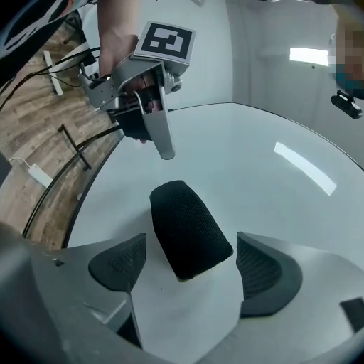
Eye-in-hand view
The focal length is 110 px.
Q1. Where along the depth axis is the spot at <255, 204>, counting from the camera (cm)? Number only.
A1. 12.8

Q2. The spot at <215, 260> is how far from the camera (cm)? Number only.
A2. 7.1

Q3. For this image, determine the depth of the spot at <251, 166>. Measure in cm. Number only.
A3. 18.2

